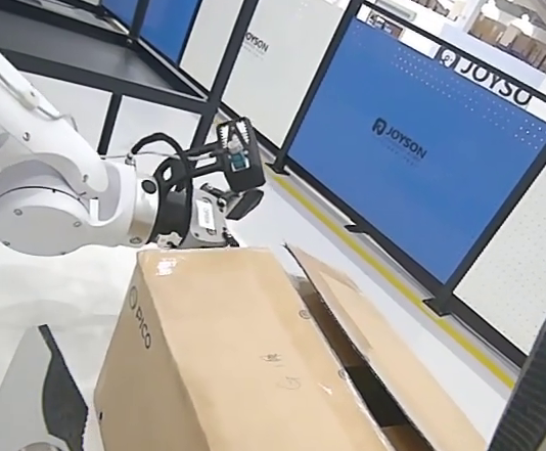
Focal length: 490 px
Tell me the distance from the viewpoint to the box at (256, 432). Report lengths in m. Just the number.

0.28

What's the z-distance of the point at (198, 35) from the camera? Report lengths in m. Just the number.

3.94

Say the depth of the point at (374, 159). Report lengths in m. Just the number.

2.91

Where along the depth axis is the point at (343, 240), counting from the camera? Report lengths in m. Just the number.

2.73

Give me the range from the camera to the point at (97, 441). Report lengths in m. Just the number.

0.43

